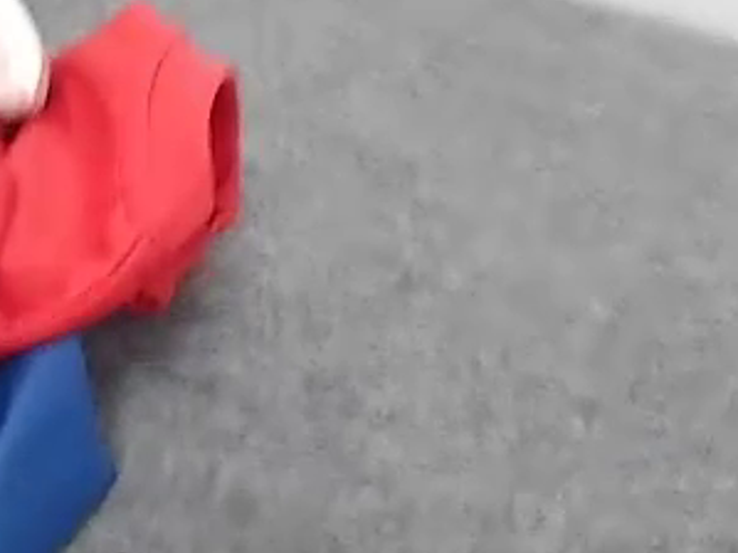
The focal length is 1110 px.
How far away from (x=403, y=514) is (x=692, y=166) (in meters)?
0.246

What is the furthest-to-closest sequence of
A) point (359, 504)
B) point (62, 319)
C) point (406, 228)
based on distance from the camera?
point (406, 228) → point (359, 504) → point (62, 319)

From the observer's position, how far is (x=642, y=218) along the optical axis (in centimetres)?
46.4

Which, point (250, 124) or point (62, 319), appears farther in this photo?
point (250, 124)

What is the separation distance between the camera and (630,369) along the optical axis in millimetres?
404

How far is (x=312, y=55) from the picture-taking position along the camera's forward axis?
44.4 cm

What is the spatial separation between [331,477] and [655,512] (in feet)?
0.368

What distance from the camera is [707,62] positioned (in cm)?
56.4

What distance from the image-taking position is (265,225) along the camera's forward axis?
374 mm

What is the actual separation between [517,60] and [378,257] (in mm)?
153

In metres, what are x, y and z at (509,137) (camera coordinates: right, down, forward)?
(0.055, -0.055, 0.462)

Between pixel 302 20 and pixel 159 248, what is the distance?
0.208 meters

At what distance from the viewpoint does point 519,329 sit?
0.394 meters

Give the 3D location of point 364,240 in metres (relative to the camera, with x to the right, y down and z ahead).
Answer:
(-0.002, -0.012, 0.390)

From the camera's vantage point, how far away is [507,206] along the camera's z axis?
1.421 feet

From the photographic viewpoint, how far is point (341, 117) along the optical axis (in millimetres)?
427

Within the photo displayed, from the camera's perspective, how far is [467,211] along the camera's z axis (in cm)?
42.2

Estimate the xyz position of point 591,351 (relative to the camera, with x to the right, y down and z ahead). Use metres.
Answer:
(0.077, 0.027, 0.401)

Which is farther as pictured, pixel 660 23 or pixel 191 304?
pixel 660 23

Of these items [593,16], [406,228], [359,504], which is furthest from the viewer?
[593,16]

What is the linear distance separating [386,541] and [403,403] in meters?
0.051

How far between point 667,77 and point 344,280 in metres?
0.238

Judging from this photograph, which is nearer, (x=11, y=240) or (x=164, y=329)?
(x=11, y=240)
